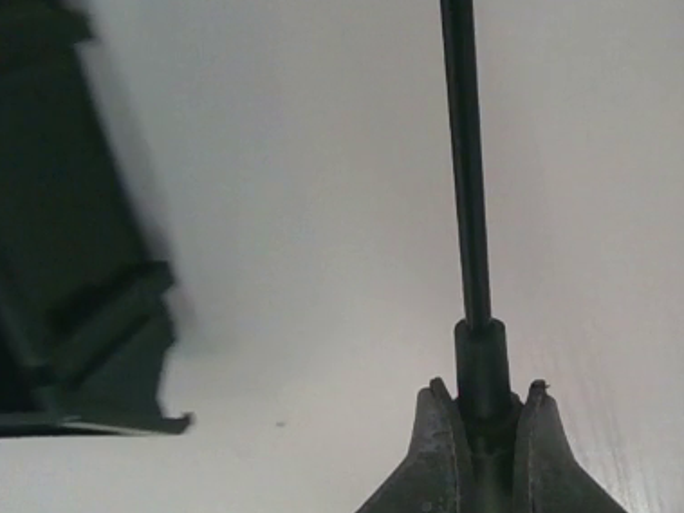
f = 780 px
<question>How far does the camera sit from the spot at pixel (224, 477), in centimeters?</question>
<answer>Approximately 37.5 centimeters.</answer>
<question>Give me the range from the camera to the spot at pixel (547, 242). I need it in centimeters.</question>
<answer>The depth is 28.1 centimeters.</answer>
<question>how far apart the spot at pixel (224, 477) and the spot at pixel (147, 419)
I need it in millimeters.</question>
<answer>They're about 83 millimeters apart.</answer>
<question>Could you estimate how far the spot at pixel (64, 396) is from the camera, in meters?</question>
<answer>Looks like 0.258 meters.</answer>
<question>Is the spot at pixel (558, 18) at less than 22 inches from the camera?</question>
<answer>Yes.</answer>
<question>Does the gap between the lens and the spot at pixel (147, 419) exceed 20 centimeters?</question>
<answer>Yes.</answer>
